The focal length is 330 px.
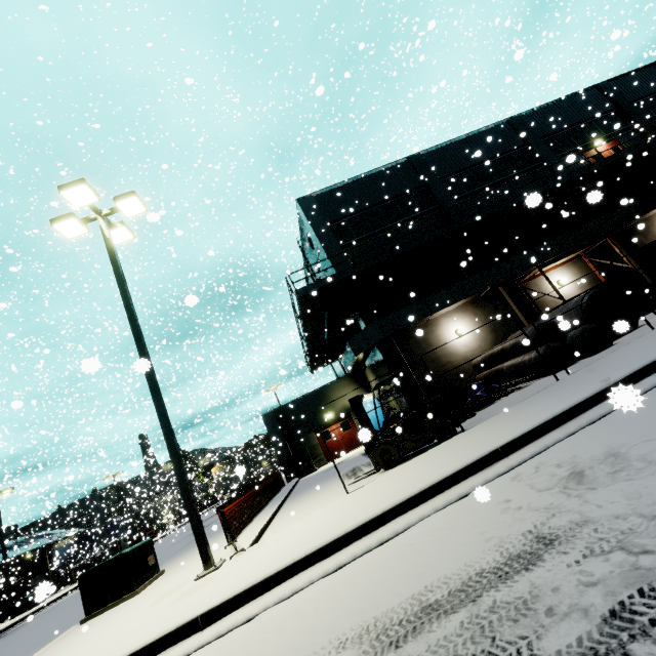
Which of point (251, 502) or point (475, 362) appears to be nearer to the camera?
point (251, 502)

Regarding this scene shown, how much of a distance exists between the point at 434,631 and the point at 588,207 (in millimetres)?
25645

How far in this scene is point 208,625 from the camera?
447 cm

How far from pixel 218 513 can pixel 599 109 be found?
33.7 m

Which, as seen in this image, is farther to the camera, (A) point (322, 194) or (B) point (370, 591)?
(A) point (322, 194)

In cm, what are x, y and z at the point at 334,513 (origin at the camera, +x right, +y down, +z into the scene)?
(13, 361, 639)

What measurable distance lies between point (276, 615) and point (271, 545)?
2.61 metres

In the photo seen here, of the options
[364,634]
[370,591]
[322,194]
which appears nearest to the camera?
[364,634]

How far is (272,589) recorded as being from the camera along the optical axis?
15.0ft

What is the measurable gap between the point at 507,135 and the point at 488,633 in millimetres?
27881

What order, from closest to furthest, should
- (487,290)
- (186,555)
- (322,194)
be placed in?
(186,555) → (487,290) → (322,194)

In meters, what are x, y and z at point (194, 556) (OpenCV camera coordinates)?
(-4.16, 7.09, 10.20)

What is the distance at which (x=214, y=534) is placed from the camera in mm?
13281

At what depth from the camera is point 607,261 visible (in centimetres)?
1819

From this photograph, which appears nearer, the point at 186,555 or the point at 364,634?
the point at 364,634

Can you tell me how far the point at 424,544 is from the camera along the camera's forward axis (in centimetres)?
380

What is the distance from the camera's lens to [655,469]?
299 centimetres

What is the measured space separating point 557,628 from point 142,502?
77.0 metres

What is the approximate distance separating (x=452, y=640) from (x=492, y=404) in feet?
34.1

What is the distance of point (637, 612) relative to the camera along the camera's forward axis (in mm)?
1782

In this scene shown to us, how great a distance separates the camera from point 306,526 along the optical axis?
645 cm

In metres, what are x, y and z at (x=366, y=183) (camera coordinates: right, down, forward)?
(2.48, -9.28, 21.14)

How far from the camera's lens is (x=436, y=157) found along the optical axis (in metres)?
21.9
